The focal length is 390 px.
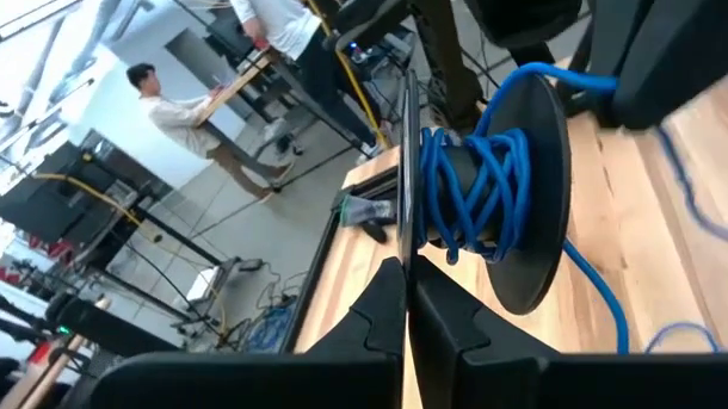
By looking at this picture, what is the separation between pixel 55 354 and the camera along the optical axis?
76.38 inches

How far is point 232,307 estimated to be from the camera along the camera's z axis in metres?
2.736

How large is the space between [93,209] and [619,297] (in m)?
2.793

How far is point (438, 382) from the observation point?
0.231 ft

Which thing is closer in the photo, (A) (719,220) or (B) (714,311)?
(B) (714,311)

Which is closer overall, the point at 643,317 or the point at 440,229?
the point at 440,229

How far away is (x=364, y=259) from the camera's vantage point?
74.1 cm

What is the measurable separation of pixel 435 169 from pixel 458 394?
6.6 cm

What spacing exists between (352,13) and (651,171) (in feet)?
2.469

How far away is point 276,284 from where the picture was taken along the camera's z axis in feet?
8.173

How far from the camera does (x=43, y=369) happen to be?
191.3cm

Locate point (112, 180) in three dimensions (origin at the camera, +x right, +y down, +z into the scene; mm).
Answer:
(-1614, -153, 2490)

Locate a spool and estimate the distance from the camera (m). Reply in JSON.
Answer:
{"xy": [537, 198], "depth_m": 0.108}

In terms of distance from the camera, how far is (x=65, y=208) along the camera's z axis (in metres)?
2.306

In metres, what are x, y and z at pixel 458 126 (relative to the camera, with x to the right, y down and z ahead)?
(0.161, -0.131, 0.654)

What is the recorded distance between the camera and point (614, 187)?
0.477 m

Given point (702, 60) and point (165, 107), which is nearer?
point (702, 60)

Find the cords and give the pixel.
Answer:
(481, 190)

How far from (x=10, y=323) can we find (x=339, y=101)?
2365 mm
